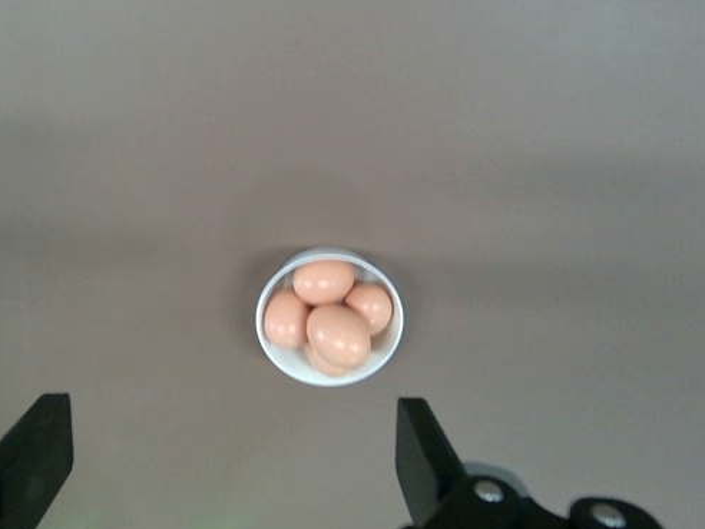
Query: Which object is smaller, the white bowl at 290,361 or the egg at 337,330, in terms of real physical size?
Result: egg
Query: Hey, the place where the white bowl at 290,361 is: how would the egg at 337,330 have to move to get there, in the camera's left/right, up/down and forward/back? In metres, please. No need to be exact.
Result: 0.03 left; 0.04 down; 0.04 forward
